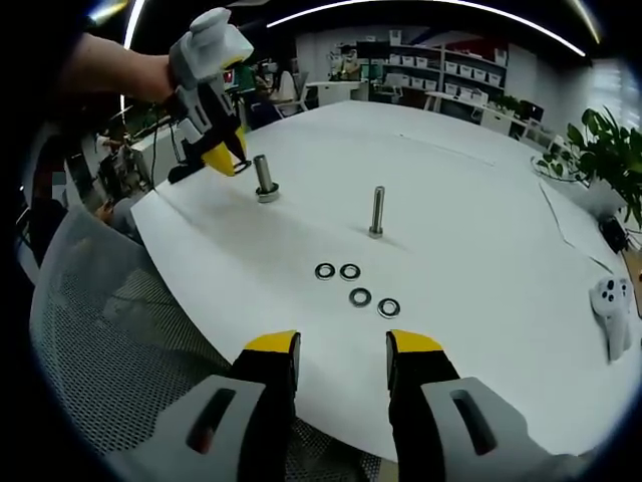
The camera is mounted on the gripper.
camera-to-spot at (x=153, y=269) distance: 218 mm
the spot at (x=382, y=69) z distance from camera: 3370 mm
additional distance the spot at (x=333, y=99) beyond the spot at (x=474, y=97): 1083 mm
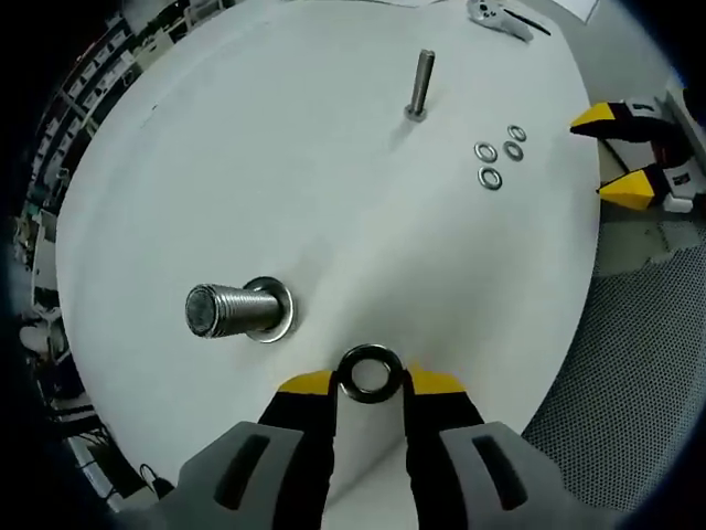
camera-to-spot at (x=256, y=171) distance: 147 mm
the spot at (x=444, y=115) z distance from camera: 151 mm
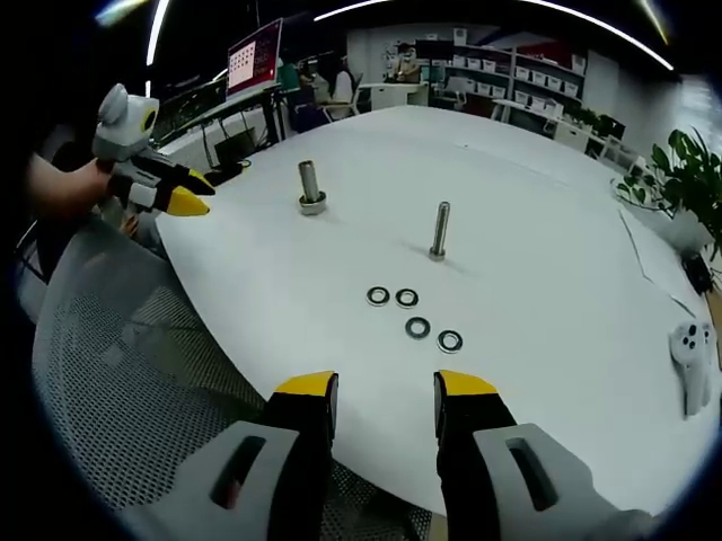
camera-to-upright threaded stud at (x=439, y=231) distance: 208 mm
the white table at (x=542, y=282) z distance from camera: 202 mm
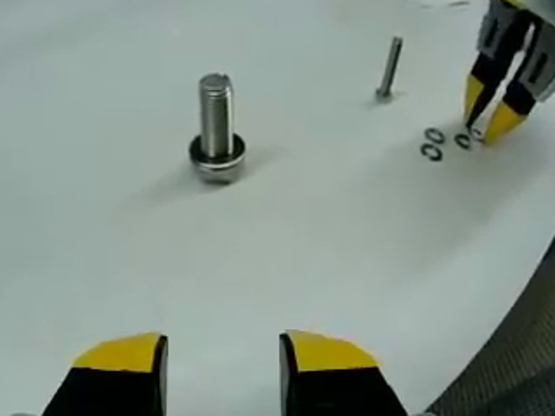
camera-to-washers at (x=432, y=146) distance: 284 mm
the spot at (x=372, y=153) z distance from camera: 270 mm
